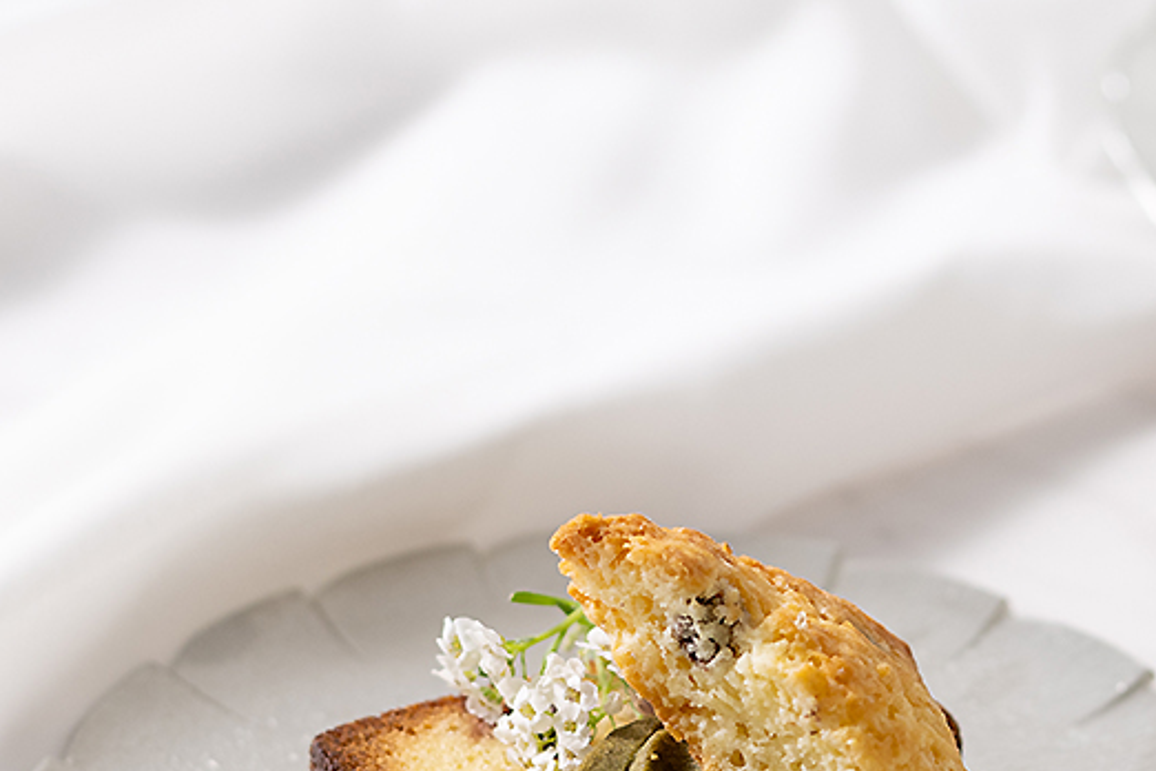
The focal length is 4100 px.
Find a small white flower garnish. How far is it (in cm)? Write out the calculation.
Position in the image: (539, 690)
Endpoints: (444, 628), (616, 727)
Size in pixels = sqrt((616 - 444)^2 + (727 - 628)^2) = 198 px
Real size: about 2.6 cm
Depth = focal length * real size / size in pixels = 4100 * 2.6 / 198 = 53.8 cm
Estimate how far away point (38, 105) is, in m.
0.711
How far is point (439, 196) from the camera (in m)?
0.701
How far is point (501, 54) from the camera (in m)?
0.741
